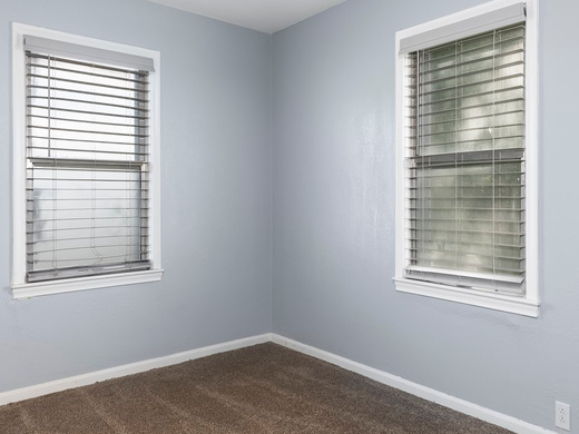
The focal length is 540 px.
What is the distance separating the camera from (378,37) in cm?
351

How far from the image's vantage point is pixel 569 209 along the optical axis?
2475mm

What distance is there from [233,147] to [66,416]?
86.0 inches

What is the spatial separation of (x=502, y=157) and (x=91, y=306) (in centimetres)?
273

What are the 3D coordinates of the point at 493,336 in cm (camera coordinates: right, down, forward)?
(109, 63, 283)

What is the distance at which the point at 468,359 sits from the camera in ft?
9.74

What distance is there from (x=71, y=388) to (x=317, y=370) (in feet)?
5.23

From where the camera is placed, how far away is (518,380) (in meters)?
2.72

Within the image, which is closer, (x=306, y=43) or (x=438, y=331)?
(x=438, y=331)

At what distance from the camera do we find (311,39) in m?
4.09

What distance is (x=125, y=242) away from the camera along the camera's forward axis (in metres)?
3.91

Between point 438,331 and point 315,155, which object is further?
point 315,155

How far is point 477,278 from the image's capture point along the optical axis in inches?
117

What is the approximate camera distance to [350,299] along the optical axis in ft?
12.5

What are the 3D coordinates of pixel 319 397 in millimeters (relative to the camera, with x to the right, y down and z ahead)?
(191, 1096, 3325)

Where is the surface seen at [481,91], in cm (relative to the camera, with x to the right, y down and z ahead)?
(108, -70, 293)

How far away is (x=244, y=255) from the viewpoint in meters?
4.43

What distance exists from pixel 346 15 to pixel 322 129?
0.83 meters

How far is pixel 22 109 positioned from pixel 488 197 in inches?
110

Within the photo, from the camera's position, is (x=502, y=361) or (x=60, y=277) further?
(x=60, y=277)

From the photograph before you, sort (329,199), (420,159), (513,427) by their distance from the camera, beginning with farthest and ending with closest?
(329,199)
(420,159)
(513,427)

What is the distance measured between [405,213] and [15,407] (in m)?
2.59

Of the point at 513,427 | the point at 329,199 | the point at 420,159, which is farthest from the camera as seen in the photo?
the point at 329,199
